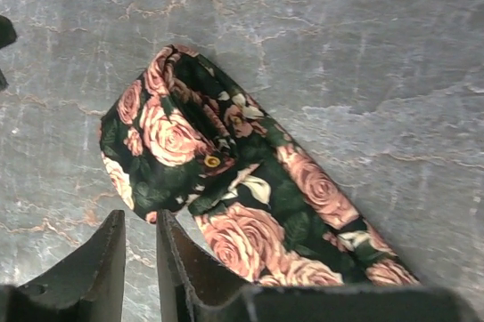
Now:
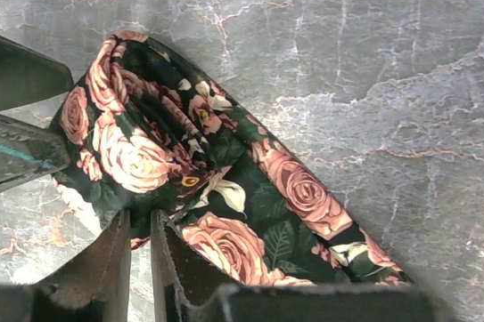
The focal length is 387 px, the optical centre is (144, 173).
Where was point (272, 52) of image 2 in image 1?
[301, 70]
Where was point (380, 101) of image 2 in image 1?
[387, 115]
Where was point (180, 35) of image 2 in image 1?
[223, 49]
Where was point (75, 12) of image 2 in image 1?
[129, 23]
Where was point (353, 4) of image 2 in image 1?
[370, 37]
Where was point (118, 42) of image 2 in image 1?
[174, 51]
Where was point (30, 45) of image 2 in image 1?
[83, 47]
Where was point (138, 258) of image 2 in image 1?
hidden
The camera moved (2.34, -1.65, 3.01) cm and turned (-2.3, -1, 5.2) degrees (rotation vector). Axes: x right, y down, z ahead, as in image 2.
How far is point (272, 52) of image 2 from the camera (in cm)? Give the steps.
In image 1: (301, 70)
Lens distortion: small
Corrected for the turn = (301, 70) rotated by (2.3, 1, -5.2) degrees = (300, 38)
Parallax in x = 300 − 272 = 28 px
Pixels from centre = 300 − 144 = 156 px
Depth = (focal length × move right − pixels from centre × move ahead) / parallax = (387 × 2.34 − 156 × 3.01) / 28 = (905.58 − 469.56) / 28 = 436.02 / 28 = 15.6 cm
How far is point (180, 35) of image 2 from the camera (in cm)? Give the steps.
In image 1: (223, 49)
Lens distortion: small
Corrected for the turn = (223, 49) rotated by (2.3, 1, -5.2) degrees = (219, 24)
Parallax in x = 219 − 180 = 39 px
Pixels from centre = 219 − 144 = 75 px
Depth = (focal length × move right − pixels from centre × move ahead) / parallax = (387 × 2.34 − 75 × 3.01) / 39 = (905.58 − 225.75) / 39 = 679.83 / 39 = 17.4 cm
